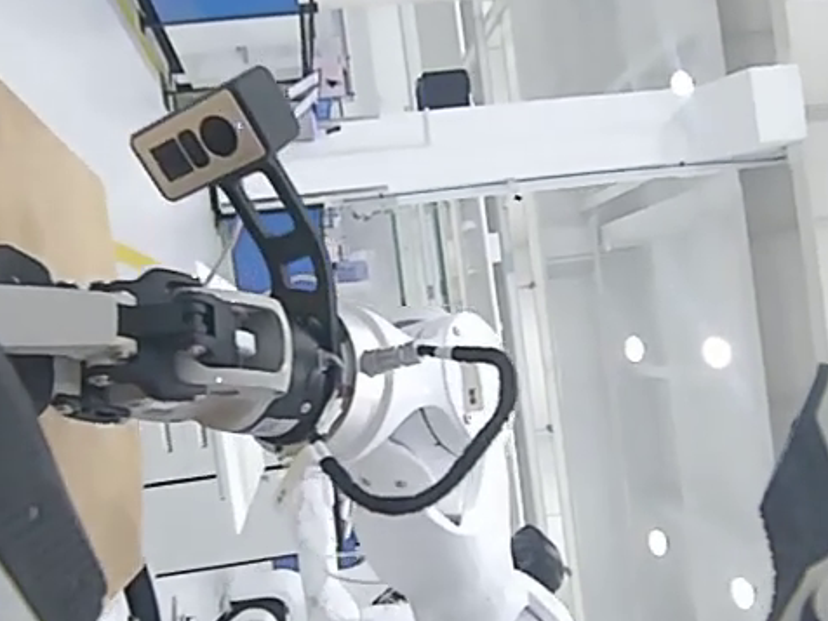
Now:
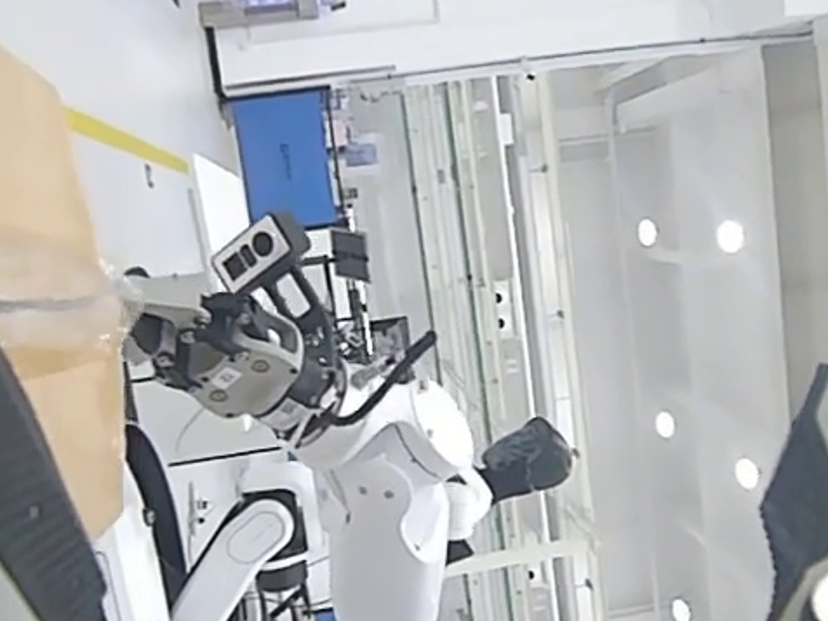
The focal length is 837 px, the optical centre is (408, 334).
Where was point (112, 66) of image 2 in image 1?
[116, 182]
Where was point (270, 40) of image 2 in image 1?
hidden
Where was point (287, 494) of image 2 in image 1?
[277, 603]
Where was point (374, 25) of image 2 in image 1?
[368, 147]
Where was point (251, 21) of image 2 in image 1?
hidden
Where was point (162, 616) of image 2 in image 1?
out of view
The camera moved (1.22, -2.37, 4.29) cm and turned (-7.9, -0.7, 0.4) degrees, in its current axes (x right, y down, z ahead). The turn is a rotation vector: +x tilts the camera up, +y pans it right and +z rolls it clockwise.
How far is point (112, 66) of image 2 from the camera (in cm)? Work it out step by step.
In image 1: (116, 182)
Lens distortion: small
Without the rotation = (116, 182) rotated by (7.9, 0.7, -0.4) degrees = (116, 62)
Parallax in x = 116 - 112 = 4 px, too small to triangulate
Estimated depth ≈ 387.2 cm
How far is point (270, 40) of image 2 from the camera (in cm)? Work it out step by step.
In image 1: hidden, so can't triangulate
Estimated depth ≈ 618.6 cm
